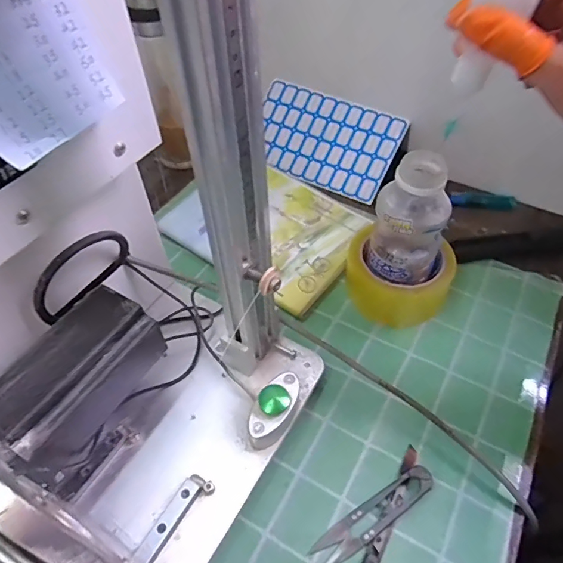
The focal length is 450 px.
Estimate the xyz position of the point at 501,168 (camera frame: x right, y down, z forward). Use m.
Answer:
(0.267, -0.137, 0.534)

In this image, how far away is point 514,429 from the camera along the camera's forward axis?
0.373m

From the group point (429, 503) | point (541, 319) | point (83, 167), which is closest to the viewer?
point (83, 167)

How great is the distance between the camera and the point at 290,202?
1.702ft

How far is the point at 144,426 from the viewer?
0.366 m

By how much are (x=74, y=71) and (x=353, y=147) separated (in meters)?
0.404

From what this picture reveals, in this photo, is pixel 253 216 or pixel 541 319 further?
pixel 541 319

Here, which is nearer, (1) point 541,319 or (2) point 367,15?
(1) point 541,319

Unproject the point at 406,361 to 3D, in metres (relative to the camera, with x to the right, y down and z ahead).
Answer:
(0.116, 0.073, 0.412)

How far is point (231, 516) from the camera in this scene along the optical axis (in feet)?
1.060

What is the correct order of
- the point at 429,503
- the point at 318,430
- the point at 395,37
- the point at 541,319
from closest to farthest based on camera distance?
the point at 429,503
the point at 318,430
the point at 541,319
the point at 395,37

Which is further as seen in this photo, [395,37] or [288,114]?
[288,114]

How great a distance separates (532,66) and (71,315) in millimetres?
321

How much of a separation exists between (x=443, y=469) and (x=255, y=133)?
0.293 metres

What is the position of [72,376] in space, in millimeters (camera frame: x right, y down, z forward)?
(-128, 58, 282)

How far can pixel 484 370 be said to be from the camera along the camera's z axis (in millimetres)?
408

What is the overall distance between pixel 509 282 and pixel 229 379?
0.313 meters

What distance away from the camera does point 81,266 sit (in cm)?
34.2

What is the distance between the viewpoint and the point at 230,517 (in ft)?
1.060

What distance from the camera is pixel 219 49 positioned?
0.187 m

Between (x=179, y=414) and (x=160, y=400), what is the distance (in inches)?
0.81

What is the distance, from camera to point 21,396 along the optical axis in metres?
0.269

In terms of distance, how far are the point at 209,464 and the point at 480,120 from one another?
45.7 centimetres
